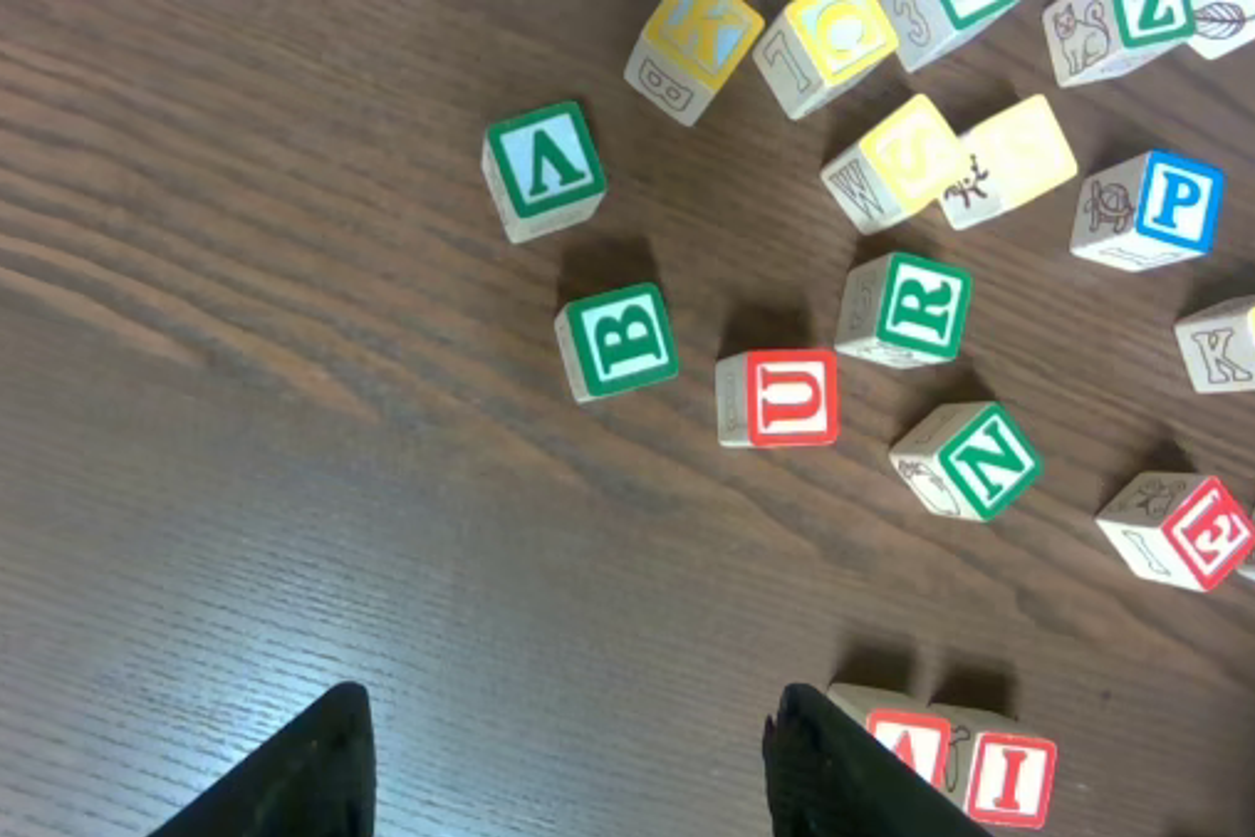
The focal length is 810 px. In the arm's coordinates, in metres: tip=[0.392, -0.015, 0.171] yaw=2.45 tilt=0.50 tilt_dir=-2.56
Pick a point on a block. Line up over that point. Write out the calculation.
Block: pixel (1149, 201)
Going straight down, the gripper lands at: (479, 559)
Offset right in the picture ≈ 0.225 m
Offset up in the picture ≈ 0.122 m
Picture right, in the arm's axes = (cos(yaw), sin(yaw)) = (cos(2.45), sin(2.45)) = (-0.770, 0.638)
Picture up, in the arm's axes = (-sin(yaw), cos(yaw)) = (-0.638, -0.770)
Move = offset right × picture right + offset up × picture up = 0.225 × (-0.770, 0.638) + 0.122 × (-0.638, -0.770) = (-0.251, 0.050) m
New position = tip + move = (0.392, -0.015) + (-0.251, 0.050) = (0.141, 0.035) m
Length of the move = √((-0.251)² + 0.050²) = 0.256 m
Lined up to begin with (within 0.02 m)? 0.256 ≥ 0.02, so no
